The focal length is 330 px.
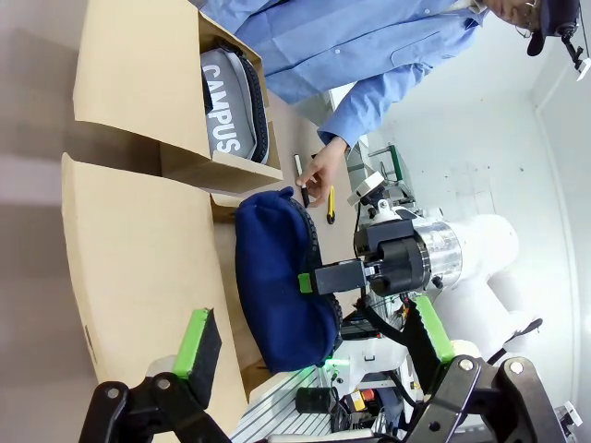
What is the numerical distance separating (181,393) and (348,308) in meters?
0.913

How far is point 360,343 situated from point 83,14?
1.089 metres

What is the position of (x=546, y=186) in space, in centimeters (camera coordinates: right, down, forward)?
(262.0, -41.3, 279.0)

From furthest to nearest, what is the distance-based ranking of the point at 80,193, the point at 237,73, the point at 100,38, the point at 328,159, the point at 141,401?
the point at 328,159 → the point at 237,73 → the point at 100,38 → the point at 80,193 → the point at 141,401

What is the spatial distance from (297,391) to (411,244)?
0.654 m

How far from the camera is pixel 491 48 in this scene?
2309mm

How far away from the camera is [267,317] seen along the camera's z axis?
1.217 ft

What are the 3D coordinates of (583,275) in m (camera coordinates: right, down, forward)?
(2.877, 0.491, 2.427)

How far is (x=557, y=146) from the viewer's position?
8.796 ft

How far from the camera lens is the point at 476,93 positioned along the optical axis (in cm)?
297.1

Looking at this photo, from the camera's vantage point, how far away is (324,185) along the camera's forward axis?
831mm

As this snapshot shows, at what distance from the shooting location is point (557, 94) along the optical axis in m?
2.467

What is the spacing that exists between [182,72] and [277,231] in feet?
0.705

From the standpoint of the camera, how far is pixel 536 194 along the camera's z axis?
111.59 inches

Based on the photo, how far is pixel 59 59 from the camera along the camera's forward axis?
0.275 metres

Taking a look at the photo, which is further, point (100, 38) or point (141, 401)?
point (100, 38)

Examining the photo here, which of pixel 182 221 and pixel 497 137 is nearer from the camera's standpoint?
pixel 182 221

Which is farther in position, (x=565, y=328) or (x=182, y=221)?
(x=565, y=328)

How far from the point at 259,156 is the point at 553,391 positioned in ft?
12.853

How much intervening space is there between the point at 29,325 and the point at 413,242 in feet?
1.380

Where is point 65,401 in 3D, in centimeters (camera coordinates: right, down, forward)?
(-21.5, 16.4, 22.8)

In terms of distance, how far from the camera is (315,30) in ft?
2.253

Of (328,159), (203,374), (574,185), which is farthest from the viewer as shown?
(574,185)
